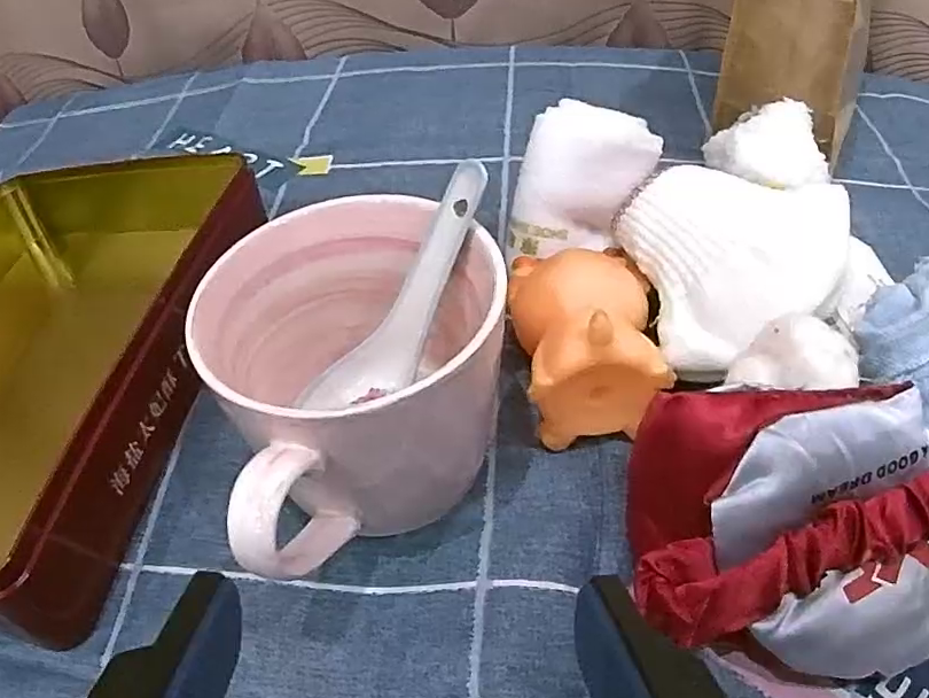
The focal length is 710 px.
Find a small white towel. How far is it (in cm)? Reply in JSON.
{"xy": [579, 165], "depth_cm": 26.8}
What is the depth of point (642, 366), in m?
0.220
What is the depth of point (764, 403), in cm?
17.9
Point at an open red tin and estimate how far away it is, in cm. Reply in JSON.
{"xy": [4, 359], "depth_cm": 32.7}
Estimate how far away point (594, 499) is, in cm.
23.3
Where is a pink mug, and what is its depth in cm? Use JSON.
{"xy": [399, 457], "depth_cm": 19.6}
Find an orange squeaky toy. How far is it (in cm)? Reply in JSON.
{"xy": [591, 347], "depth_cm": 22.0}
